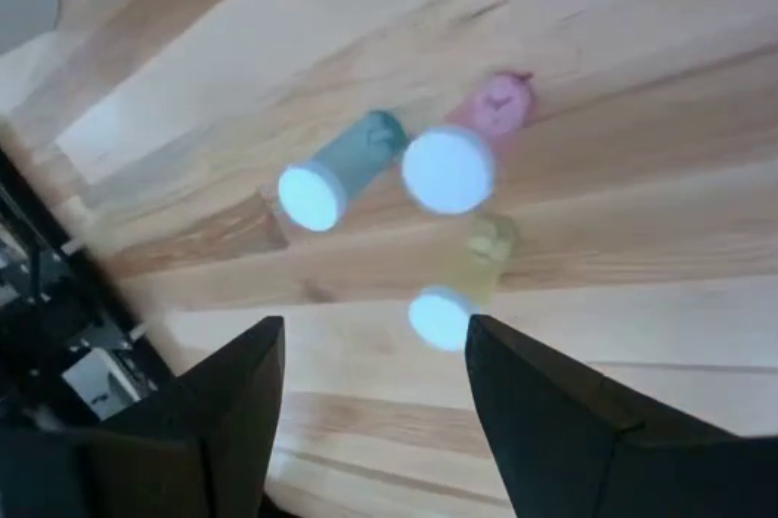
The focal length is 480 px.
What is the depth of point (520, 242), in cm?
20.8
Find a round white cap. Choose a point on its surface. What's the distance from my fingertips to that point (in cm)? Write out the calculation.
Where the fingertips would meet: pixel (380, 338), depth ~ 10.9 cm
Round white cap: pixel (312, 192), depth ~ 16.8 cm
Ahead = object depth - fingertip depth = 16.8 - 10.9 = 5.9 cm
Right of the fingertips ~ -1.8 cm
Down from the fingertips ~ -4.1 cm
Total distance = sqrt(ahead**2 + right**2 + down**2) = sqrt(5.9**2 + (-1.8)**2 + (-4.1)**2) = 7.4 cm
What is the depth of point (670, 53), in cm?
14.2
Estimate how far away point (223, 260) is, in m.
0.349
